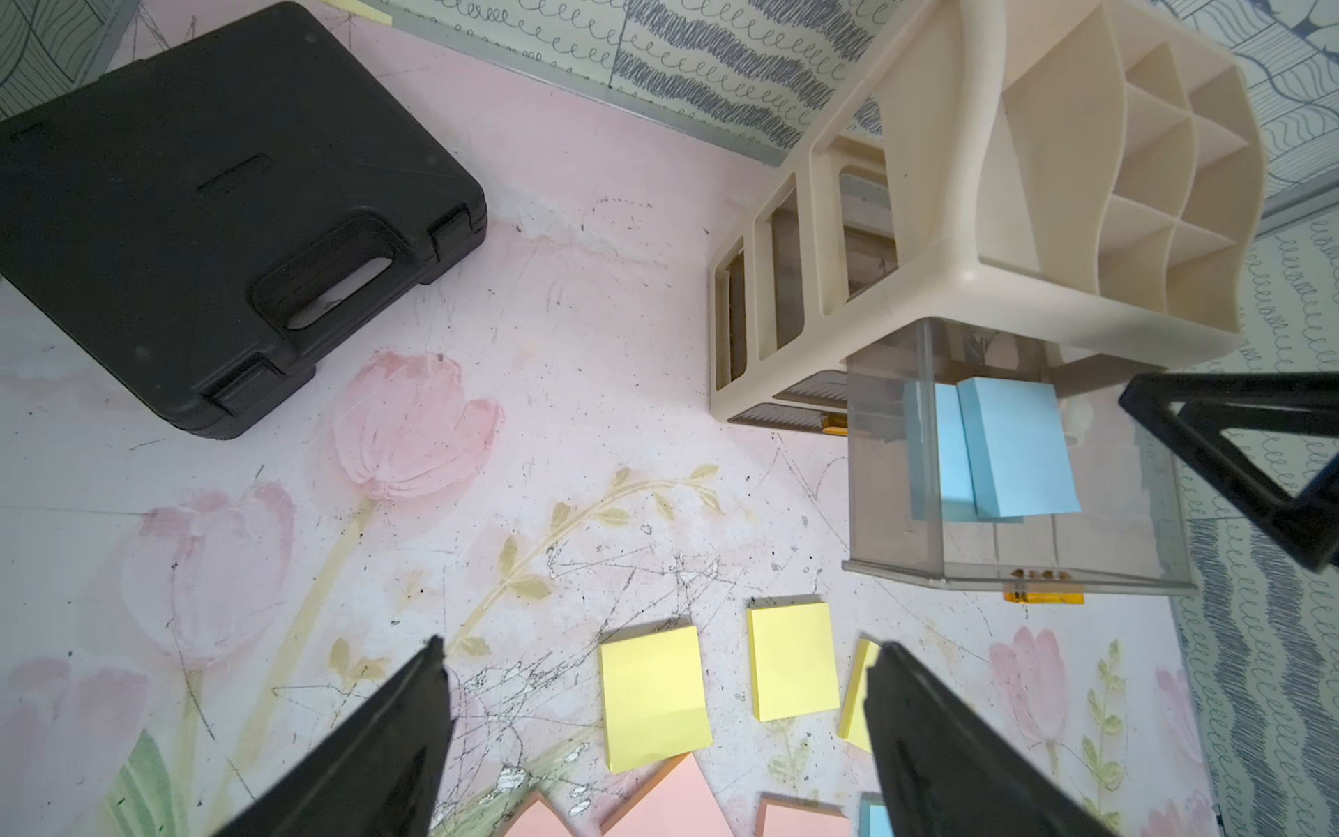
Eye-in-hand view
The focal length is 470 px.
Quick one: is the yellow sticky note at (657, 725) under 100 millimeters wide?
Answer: Yes
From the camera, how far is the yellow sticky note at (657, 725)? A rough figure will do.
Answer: Maybe 341 millimeters.
